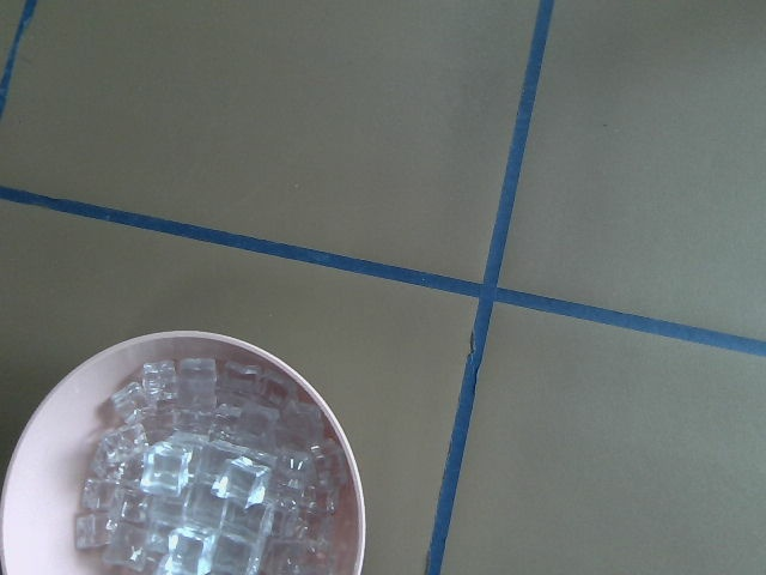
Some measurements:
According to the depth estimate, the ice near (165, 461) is 33.3 cm from the camera.
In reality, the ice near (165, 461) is 2.8 cm wide.
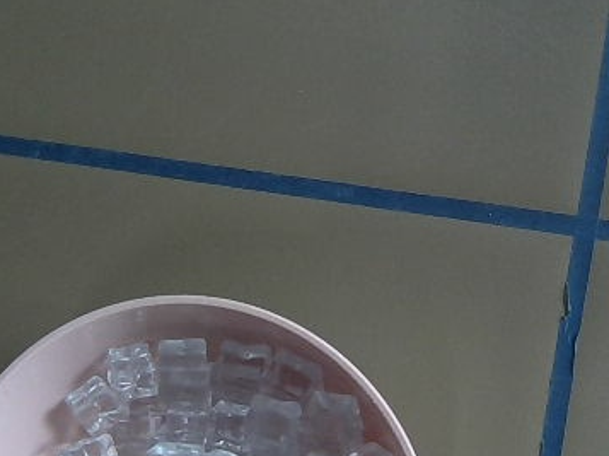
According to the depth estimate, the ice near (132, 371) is 35.6 cm from the camera.
